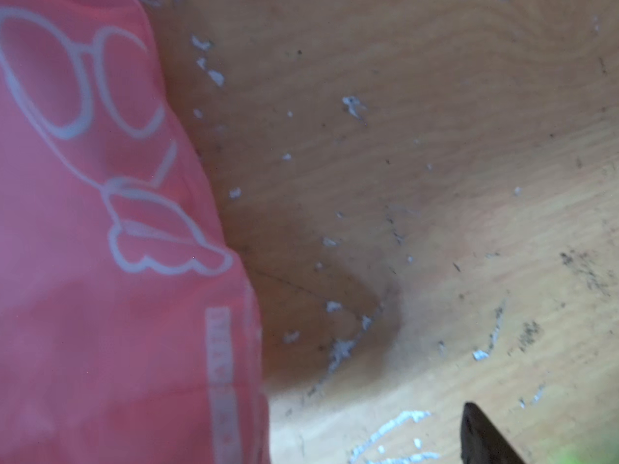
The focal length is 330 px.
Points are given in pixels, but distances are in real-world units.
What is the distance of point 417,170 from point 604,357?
4.99 inches

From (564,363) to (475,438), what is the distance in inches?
3.94

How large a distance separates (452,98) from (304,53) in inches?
2.33

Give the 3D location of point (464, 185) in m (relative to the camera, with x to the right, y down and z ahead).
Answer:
(0.064, -0.018, 0.129)

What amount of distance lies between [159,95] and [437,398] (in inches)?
5.83

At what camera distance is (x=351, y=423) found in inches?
5.15

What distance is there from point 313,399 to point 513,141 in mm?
127

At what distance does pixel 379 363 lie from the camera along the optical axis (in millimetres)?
130

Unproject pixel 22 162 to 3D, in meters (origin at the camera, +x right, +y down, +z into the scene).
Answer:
(-0.074, -0.017, 0.096)

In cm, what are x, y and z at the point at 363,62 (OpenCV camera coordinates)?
(2.1, -5.9, 12.2)

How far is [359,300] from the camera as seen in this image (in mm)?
128

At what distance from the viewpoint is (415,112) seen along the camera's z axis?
0.12 m

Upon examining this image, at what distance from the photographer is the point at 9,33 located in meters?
0.09

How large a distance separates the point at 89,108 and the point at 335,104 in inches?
2.92

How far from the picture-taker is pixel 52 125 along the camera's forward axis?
0.310 feet

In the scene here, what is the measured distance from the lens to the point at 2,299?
9.4 centimetres

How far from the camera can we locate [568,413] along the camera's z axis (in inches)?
5.55

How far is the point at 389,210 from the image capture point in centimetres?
12.7
